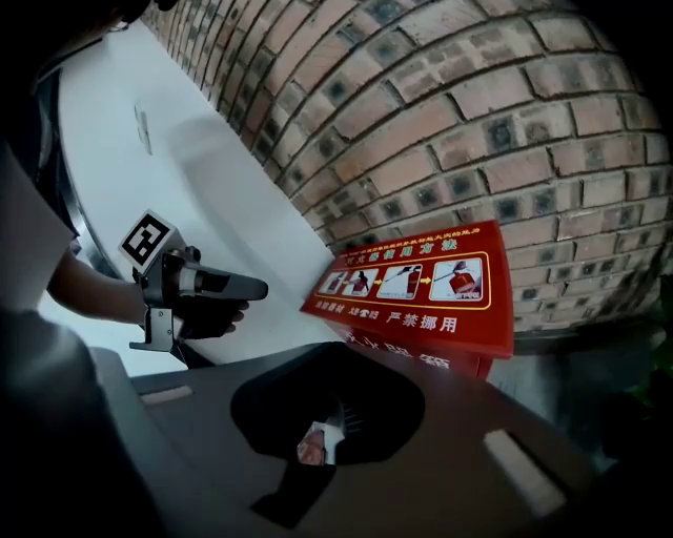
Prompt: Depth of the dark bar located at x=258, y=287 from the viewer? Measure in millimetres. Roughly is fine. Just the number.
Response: 191

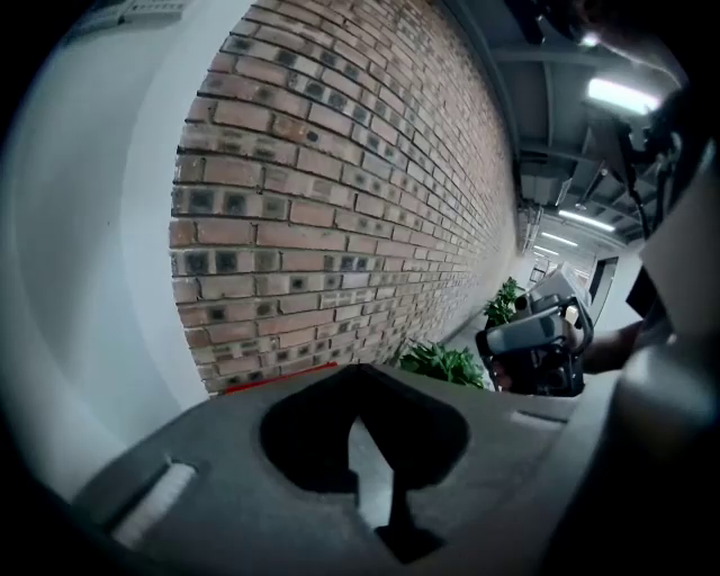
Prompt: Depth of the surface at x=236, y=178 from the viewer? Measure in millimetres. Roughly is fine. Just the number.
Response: 262

